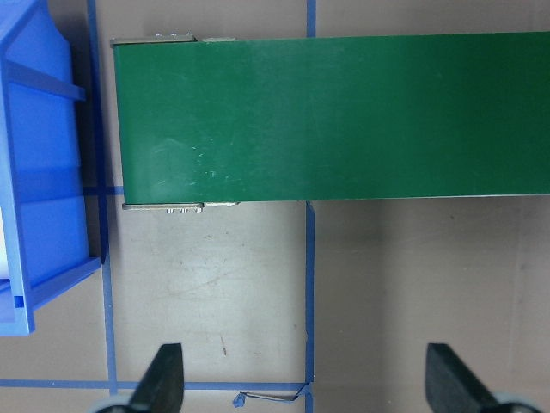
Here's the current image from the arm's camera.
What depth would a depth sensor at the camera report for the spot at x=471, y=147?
37.6 cm

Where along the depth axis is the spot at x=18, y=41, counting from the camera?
33.5 cm

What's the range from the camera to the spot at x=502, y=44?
36.6 cm

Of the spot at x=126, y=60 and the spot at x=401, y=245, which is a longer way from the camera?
the spot at x=401, y=245

